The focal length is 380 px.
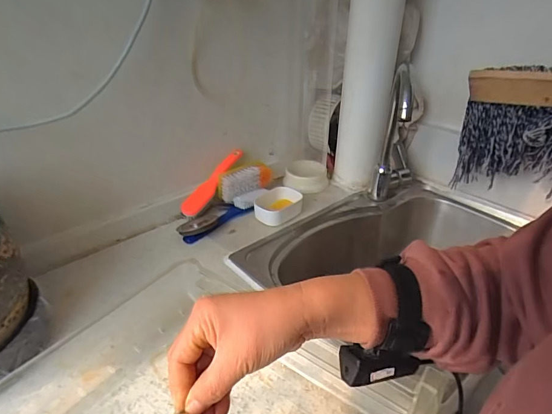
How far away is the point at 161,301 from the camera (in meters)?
0.590

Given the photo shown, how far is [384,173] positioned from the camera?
836 mm

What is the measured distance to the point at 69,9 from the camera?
0.554 m

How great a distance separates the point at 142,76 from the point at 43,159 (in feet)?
0.688

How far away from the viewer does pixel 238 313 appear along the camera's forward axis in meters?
0.290

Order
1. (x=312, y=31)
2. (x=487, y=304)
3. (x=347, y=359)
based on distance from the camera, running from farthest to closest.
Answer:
1. (x=312, y=31)
2. (x=347, y=359)
3. (x=487, y=304)

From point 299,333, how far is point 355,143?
2.127ft

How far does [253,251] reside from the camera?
2.309 feet

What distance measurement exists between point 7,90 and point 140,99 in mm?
190

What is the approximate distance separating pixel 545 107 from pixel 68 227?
0.854m

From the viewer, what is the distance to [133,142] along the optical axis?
682 millimetres

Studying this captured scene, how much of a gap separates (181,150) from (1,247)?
1.179ft

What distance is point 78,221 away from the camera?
0.681 m

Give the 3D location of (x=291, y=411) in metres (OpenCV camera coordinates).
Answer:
(0.018, 0.244, 0.457)

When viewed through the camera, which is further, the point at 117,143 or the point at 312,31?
the point at 312,31

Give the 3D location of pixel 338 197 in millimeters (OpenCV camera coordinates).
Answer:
(144, -22, 884)

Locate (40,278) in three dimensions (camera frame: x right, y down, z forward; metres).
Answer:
(-0.392, 0.120, 0.638)

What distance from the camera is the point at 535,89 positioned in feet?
2.083

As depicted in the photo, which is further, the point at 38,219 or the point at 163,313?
the point at 38,219

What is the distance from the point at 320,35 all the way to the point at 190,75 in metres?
0.319

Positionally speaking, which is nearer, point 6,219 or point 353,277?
point 353,277

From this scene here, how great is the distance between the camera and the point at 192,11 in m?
0.651

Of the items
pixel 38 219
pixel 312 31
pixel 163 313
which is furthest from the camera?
pixel 312 31
